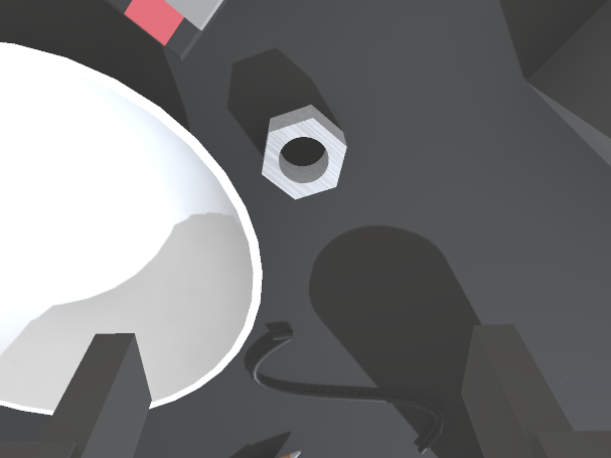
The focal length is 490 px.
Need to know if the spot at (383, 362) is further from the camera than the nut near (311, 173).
yes

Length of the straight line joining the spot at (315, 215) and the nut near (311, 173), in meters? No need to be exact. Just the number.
0.02

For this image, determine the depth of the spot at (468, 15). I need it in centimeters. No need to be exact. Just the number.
15

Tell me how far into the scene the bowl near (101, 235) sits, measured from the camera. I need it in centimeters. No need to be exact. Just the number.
19

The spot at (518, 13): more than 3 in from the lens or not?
yes

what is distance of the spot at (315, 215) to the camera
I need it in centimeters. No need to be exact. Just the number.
19

